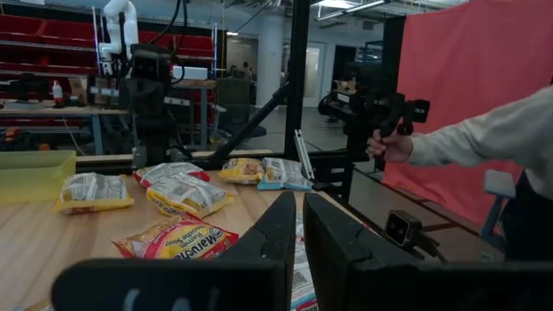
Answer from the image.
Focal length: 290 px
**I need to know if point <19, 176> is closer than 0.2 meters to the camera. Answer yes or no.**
no

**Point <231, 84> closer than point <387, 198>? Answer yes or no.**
no

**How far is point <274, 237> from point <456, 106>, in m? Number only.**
2.56

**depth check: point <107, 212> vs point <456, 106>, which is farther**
point <456, 106>

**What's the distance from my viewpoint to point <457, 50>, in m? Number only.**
2.13

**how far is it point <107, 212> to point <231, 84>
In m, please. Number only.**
3.31

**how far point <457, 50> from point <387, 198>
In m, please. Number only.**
1.51

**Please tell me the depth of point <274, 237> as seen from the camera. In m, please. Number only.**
0.07

